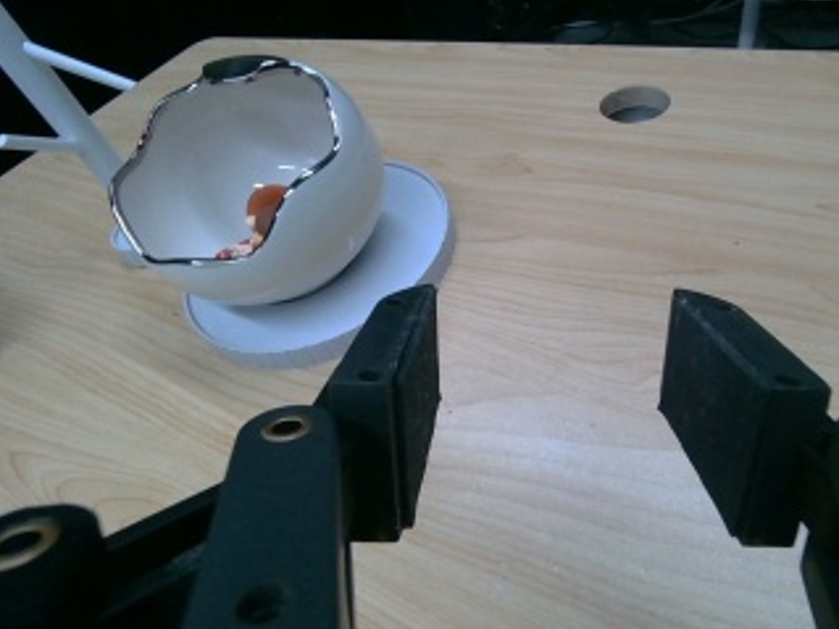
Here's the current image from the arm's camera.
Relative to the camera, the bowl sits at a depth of 14 inches.
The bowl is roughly 5 inches across.
